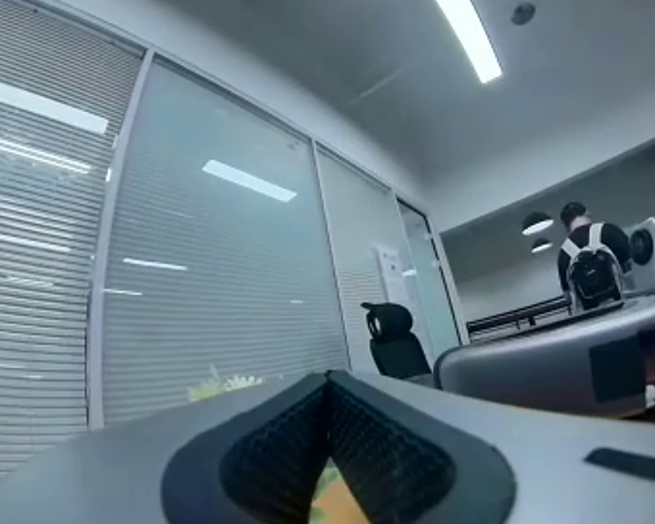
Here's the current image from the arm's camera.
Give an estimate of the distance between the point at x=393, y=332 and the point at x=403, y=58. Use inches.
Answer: roughly 105.9 inches
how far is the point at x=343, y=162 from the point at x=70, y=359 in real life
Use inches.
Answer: roughly 76.9 inches
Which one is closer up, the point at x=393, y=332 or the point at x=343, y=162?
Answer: the point at x=393, y=332
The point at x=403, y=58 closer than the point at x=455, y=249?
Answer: yes
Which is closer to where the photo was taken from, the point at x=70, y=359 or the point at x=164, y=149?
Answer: the point at x=70, y=359
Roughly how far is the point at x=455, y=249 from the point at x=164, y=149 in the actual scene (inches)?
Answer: roughly 202.8 inches
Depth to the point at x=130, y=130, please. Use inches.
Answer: roughly 33.4 inches
